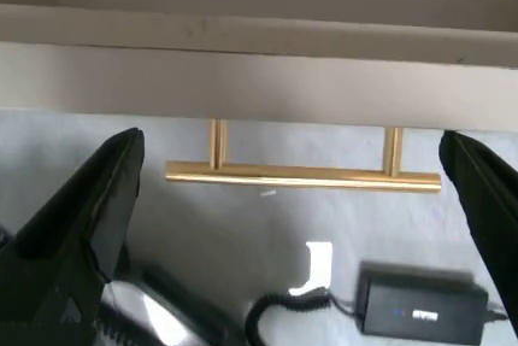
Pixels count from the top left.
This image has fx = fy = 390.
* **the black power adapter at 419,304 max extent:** 24.4 centimeters.
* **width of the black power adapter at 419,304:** 12.4 centimeters.
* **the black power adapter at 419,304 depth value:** 67.4 centimeters.
